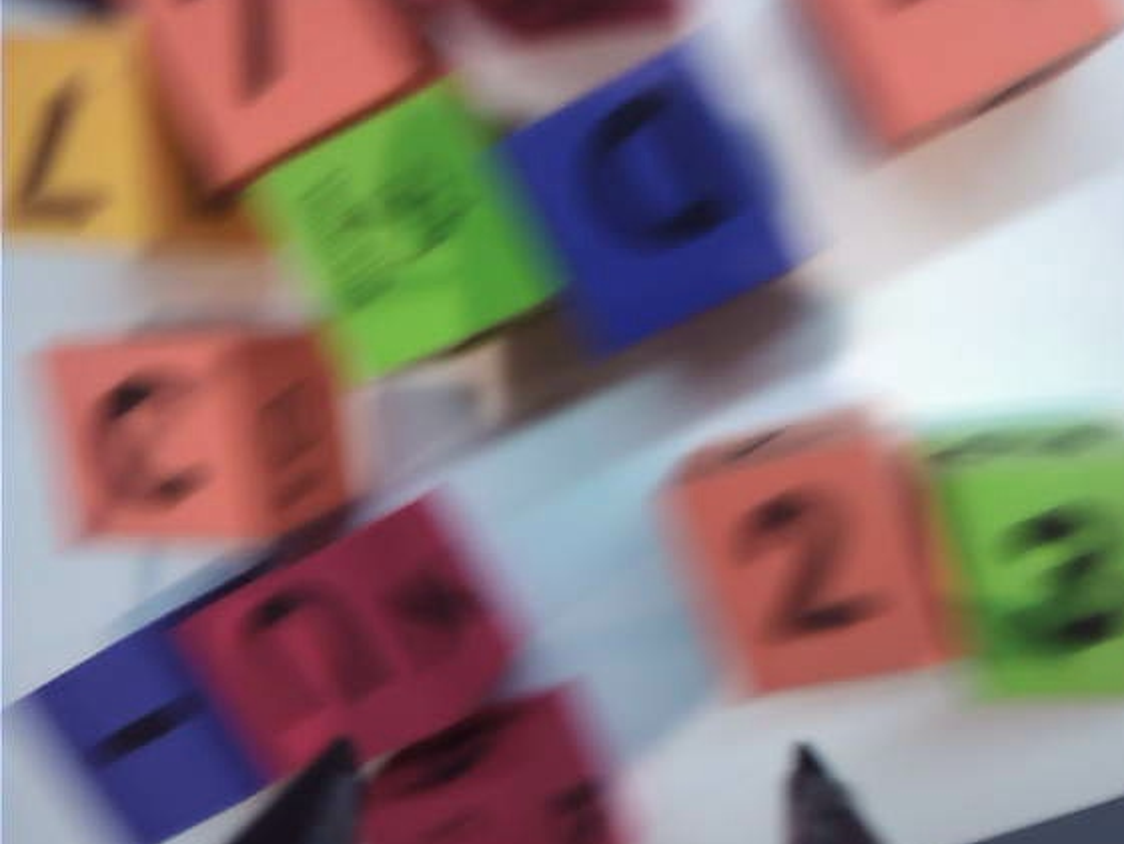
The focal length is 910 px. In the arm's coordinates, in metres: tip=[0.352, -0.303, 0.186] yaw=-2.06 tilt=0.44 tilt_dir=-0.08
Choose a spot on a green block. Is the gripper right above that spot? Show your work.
Green block: pixel (403, 219)
Going straight down, the gripper lands at: (702, 547)
Offset right in the picture: about -0.065 m
Offset up in the picture: about 0.067 m
Picture right, in the arm's axes = (cos(yaw), sin(yaw)) = (cos(-2.06), sin(-2.06)) = (-0.470, -0.883)
Picture up, in the arm's axes = (-sin(yaw), cos(yaw)) = (0.883, -0.470)
Move = offset right * picture right + offset up * picture up = -0.065 * (-0.470, -0.883) + 0.067 * (0.883, -0.470) = (0.090, 0.026) m
Target = tip + move = (0.352, -0.303) + (0.090, 0.026) = (0.442, -0.277) m
Distance to move = sqrt(0.090^2 + 0.026^2) = 0.094 m
Lined up (within 0.02 m)? 0.094 >= 0.02, so no
